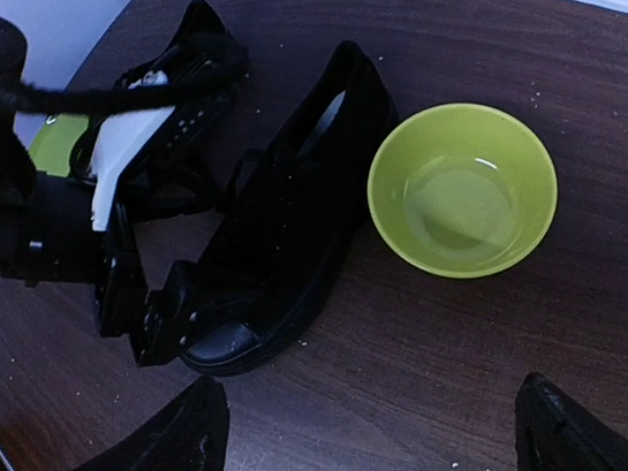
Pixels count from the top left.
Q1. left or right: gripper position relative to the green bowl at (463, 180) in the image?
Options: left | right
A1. left

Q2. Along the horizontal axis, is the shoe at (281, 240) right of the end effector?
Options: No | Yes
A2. No

